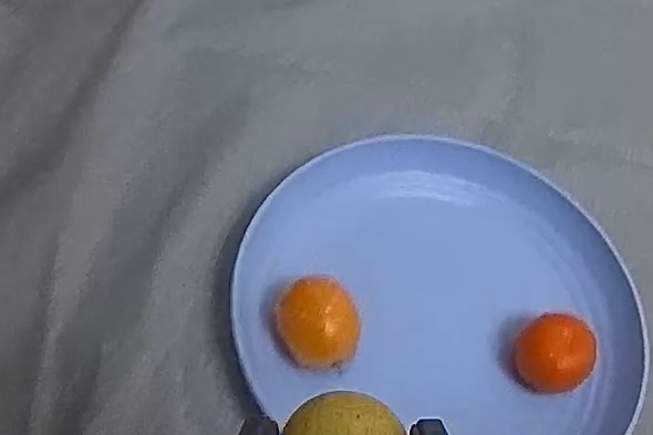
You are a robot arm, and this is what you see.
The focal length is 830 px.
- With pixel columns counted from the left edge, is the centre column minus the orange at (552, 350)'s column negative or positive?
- negative
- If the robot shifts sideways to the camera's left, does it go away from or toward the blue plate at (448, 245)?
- away from
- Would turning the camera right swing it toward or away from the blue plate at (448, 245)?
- toward
